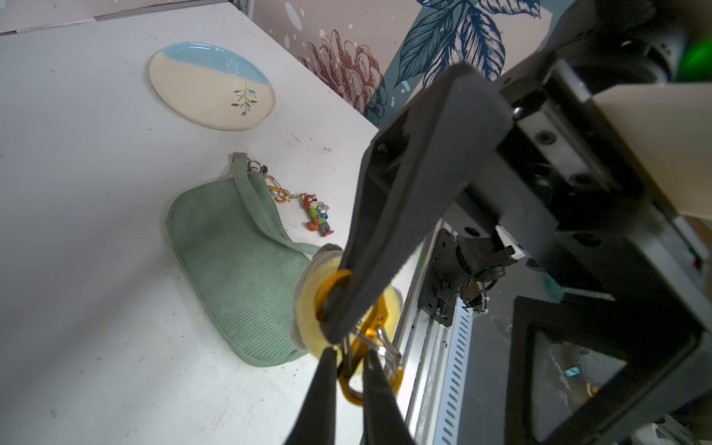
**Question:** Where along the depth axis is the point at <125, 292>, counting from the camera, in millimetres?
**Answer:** 279 mm

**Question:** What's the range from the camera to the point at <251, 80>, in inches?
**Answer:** 20.3 in

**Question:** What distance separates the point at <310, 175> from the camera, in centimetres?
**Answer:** 48.0 cm

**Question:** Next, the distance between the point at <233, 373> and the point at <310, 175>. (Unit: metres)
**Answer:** 0.316 m

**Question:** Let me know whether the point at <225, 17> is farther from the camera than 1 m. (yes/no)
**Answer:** no

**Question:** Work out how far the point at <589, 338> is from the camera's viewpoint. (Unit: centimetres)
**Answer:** 10.1 cm

